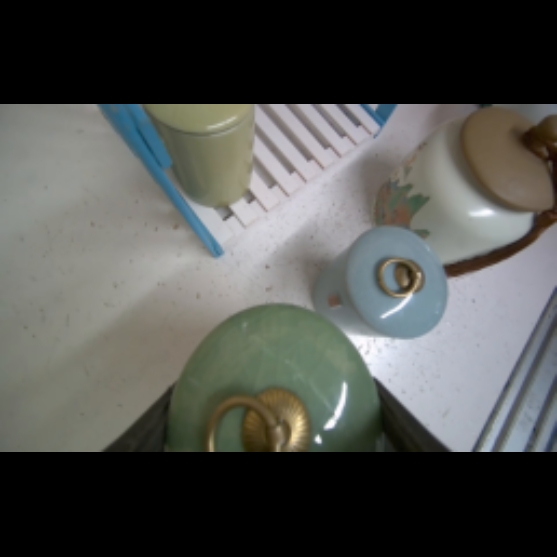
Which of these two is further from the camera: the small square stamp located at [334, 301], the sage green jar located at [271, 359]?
The small square stamp.

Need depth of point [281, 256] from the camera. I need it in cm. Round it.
22 cm.

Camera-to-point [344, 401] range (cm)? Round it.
7 cm.

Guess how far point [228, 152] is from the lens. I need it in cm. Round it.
15 cm.

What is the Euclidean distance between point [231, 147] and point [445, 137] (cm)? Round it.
18 cm.

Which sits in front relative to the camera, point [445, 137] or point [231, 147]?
Point [231, 147].

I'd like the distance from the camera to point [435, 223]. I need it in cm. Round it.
18 cm.

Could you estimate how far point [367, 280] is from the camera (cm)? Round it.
13 cm.

